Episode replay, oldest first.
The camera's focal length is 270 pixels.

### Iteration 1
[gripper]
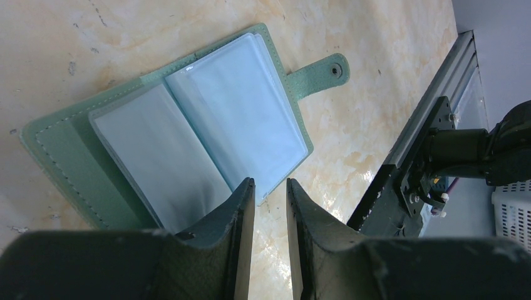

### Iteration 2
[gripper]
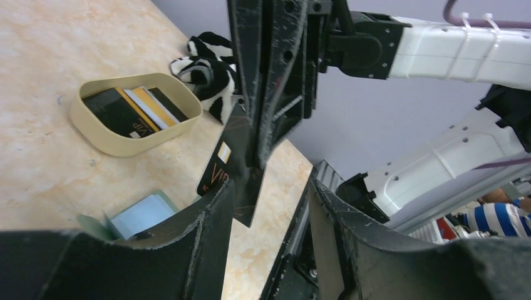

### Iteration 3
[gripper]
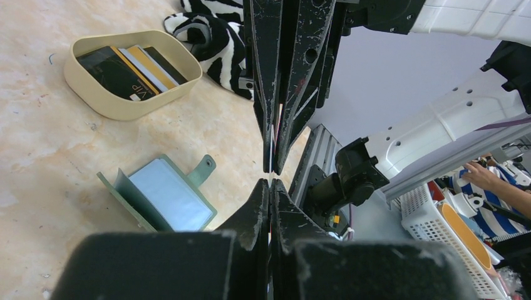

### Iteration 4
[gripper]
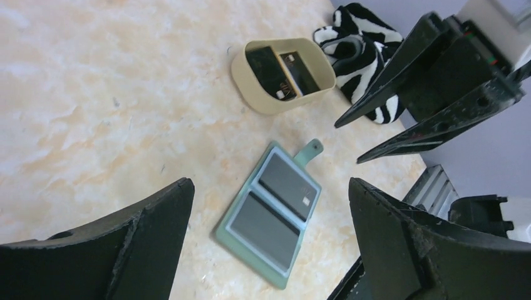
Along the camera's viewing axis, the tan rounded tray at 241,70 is 355 mm out.
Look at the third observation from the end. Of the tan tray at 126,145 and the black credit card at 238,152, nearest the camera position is the black credit card.
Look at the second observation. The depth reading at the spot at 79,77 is 380 mm.
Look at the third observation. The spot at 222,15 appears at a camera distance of 634 mm.
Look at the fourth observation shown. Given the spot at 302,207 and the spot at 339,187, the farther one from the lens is the spot at 339,187.
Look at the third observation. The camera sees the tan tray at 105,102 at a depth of 300 mm.
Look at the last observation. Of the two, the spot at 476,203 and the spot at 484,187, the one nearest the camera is the spot at 476,203.
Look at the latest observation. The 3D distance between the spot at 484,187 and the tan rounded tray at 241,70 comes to 678 mm.
